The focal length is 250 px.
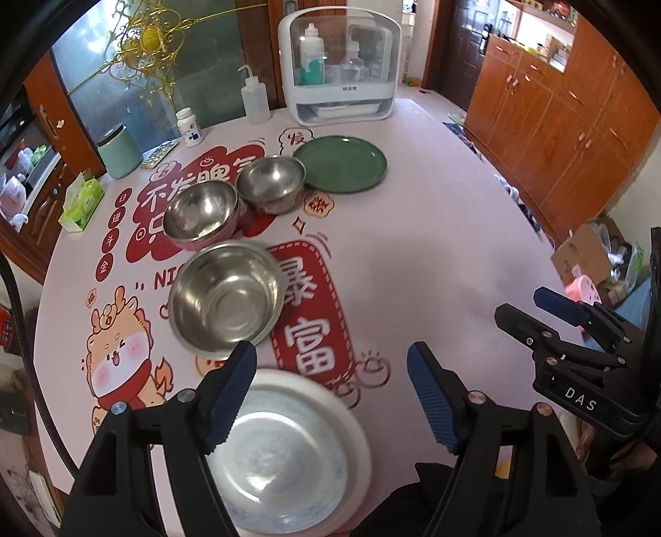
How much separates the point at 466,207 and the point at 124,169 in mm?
825

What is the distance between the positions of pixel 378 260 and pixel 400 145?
31.5 cm

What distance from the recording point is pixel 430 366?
9.3 cm

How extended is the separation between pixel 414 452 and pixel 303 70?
0.687 meters

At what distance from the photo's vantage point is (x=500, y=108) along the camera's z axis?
125.1cm

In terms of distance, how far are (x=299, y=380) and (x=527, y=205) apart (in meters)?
1.977

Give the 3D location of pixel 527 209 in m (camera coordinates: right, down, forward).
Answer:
(1.420, -0.507, 1.354)

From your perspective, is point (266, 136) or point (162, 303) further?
point (266, 136)

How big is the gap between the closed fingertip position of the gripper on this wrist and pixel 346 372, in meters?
0.174

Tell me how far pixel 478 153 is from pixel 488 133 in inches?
8.41

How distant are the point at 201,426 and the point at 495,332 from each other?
0.367m

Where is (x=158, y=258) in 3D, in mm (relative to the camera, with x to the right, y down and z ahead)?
(-289, -36, 361)

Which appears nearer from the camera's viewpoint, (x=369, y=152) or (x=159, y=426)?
(x=159, y=426)

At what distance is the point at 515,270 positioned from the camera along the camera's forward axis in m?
0.346

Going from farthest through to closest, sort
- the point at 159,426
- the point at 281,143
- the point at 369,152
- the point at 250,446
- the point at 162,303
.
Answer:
the point at 281,143
the point at 369,152
the point at 162,303
the point at 250,446
the point at 159,426

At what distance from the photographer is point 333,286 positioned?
33.8 centimetres

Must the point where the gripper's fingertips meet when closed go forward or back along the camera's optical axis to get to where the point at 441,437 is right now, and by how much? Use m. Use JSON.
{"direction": "back", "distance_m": 0.060}

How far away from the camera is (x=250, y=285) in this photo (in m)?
0.336

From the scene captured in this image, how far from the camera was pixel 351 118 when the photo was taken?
1.714ft

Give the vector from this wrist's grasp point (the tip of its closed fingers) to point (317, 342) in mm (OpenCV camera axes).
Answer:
(-14, 41, 173)

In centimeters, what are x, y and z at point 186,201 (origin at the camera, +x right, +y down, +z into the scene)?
(-22.0, -12.2, 33.6)

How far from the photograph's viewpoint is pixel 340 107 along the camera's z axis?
476 millimetres

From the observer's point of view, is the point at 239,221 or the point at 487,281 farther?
the point at 239,221

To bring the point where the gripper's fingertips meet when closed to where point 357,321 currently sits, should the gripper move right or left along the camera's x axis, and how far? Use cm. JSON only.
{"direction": "right", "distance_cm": 3.7}

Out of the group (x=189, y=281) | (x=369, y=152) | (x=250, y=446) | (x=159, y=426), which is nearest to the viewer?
(x=159, y=426)

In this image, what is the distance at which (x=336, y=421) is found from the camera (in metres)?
0.248

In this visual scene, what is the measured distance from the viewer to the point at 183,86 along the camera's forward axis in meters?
0.447
